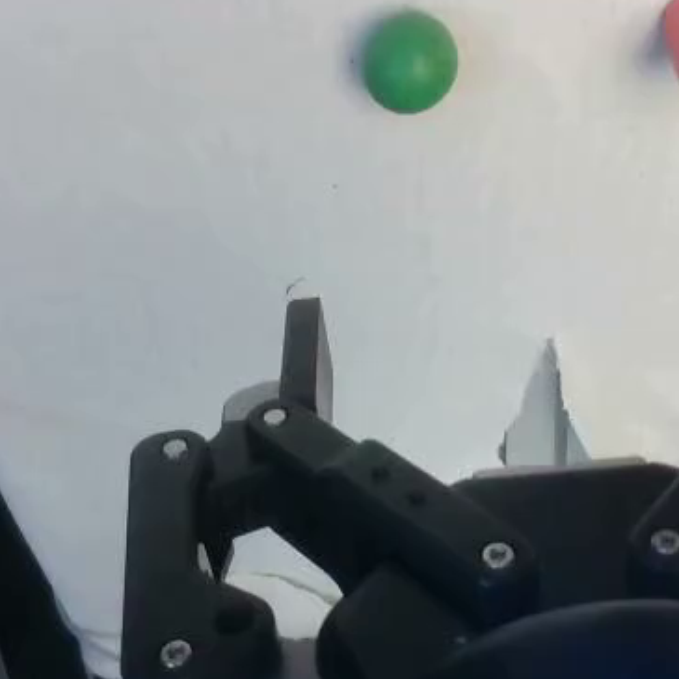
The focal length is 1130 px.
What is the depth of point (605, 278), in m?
0.634
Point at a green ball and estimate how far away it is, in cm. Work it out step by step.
Position in the image: (410, 64)
Endpoints: (365, 62), (456, 62)
Size in pixels = 456 - 365 = 91 px
True size ≈ 4.0 cm
Distance from the camera = focal length · true size / size in pixels = 1130 · 4.0 / 91 = 49.7 cm
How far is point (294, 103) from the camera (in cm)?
55.4
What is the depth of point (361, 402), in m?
0.710
